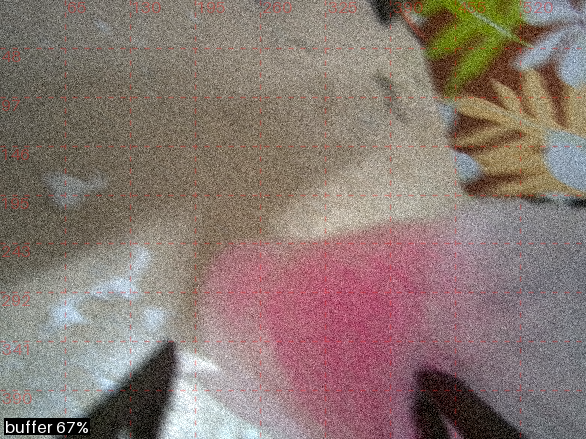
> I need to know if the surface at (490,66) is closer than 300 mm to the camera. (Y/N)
N
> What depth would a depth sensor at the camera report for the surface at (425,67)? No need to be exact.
442 mm
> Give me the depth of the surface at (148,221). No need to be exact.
181 mm
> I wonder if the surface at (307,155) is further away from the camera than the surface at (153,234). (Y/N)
Y
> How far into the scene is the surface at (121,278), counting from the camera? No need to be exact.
170 mm
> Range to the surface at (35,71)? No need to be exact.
152 mm
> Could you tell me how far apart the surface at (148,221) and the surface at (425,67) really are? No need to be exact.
504 mm
